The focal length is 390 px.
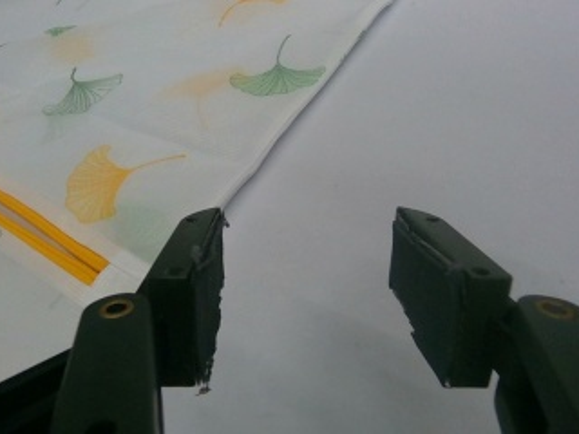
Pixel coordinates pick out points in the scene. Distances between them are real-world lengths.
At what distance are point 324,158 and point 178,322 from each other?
0.13 m

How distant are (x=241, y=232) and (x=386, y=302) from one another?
6.4 centimetres

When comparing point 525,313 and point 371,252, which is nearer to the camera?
point 525,313

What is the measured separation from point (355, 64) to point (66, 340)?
19.8cm

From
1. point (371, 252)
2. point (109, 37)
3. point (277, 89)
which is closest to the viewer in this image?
point (371, 252)

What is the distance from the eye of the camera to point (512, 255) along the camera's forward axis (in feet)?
0.47

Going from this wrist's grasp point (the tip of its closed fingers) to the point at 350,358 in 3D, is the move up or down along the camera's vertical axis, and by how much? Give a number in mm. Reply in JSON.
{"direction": "down", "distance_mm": 40}

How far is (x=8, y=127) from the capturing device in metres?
0.24

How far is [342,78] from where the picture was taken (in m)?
0.22

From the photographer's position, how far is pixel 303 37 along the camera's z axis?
0.25 m

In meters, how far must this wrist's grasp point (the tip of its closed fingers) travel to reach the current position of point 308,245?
0.04

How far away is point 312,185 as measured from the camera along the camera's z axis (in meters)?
0.17

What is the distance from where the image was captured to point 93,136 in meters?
0.22

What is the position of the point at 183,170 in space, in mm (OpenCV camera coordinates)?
(-52, -23, 191)

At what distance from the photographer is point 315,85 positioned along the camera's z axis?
0.22m

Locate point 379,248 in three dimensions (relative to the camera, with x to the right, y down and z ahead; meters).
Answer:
(0.034, 0.012, 0.152)

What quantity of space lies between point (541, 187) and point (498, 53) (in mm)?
93

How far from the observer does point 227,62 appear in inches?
9.69

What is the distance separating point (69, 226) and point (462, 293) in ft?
0.56

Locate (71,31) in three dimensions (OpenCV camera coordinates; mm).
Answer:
(-179, -152, 313)

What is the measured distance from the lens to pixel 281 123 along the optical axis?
0.20 m

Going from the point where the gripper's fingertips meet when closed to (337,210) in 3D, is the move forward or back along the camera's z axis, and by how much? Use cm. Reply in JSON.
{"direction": "forward", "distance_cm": 5.3}

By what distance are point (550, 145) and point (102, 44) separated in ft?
0.98

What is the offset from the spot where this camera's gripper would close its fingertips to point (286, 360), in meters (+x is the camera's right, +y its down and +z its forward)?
(-0.005, 0.042, 0.019)

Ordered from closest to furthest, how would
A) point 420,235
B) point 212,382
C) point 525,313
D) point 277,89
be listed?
point 525,313
point 420,235
point 212,382
point 277,89

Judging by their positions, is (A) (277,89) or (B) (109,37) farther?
(B) (109,37)

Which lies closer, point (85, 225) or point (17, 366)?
point (17, 366)
